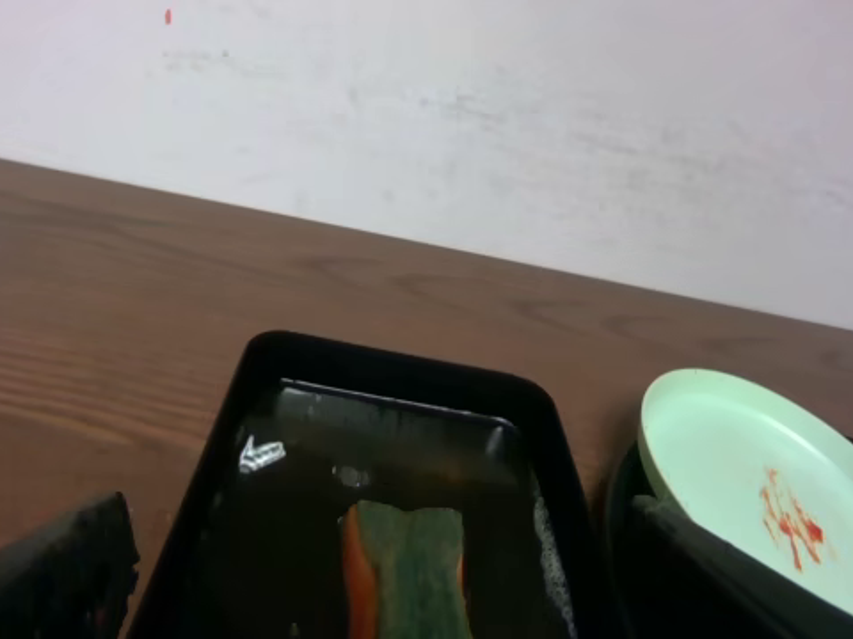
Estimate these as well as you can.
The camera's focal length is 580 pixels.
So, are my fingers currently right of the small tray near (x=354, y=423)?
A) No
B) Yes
B) Yes
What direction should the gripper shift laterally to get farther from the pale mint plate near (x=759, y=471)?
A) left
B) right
A) left
